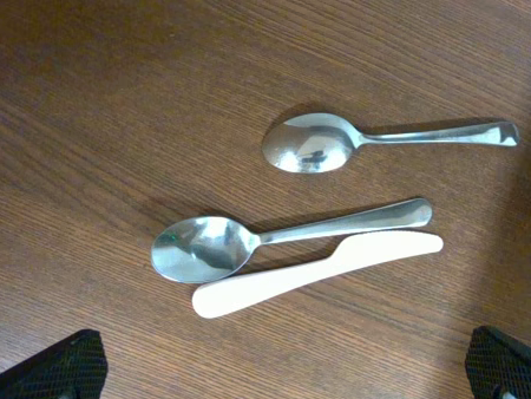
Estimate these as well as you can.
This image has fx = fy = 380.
### How far left or right of the fingertips is the spoon at (309, 145)?
right by 1.4 centimetres

### How much does the wrist need to advance for the fingertips to be even with the spoon at (309, 145)?
18.8 centimetres

